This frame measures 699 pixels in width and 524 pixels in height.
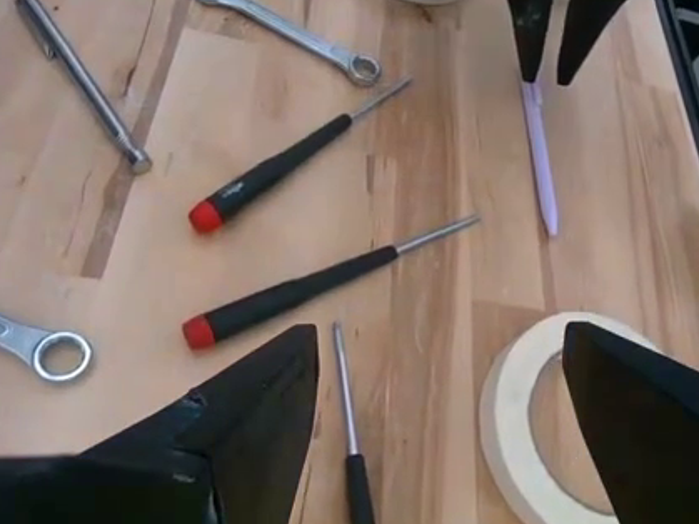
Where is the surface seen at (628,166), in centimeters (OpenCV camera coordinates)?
(18.9, -6.5, 35.1)

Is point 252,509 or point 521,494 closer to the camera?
point 252,509

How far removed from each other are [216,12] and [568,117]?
0.239 meters

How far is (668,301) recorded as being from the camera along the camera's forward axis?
1.013 ft

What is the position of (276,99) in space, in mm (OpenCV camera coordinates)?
(-42, -94, 315)

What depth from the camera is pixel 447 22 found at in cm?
37.6

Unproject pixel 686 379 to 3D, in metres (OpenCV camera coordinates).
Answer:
(0.049, 0.017, 0.075)

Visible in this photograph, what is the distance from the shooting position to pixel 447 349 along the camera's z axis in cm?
26.7

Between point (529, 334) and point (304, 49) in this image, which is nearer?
point (529, 334)

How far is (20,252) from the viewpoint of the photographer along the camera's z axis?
0.248 m

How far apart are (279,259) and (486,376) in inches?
4.65

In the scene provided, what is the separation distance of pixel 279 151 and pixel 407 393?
0.146 m

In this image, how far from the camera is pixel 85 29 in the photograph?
1.015 ft

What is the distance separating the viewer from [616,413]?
0.082 m

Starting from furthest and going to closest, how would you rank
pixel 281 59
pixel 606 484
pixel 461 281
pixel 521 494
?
pixel 281 59, pixel 461 281, pixel 521 494, pixel 606 484

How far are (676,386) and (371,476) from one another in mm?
183

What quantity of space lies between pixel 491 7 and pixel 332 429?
0.326 metres

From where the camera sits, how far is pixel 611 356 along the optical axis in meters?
0.084

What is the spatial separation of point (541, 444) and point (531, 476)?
30mm

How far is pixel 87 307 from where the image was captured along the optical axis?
24.3cm

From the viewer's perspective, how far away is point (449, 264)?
0.289m

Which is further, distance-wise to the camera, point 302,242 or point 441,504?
point 302,242

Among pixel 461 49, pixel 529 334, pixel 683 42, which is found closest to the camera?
pixel 529 334
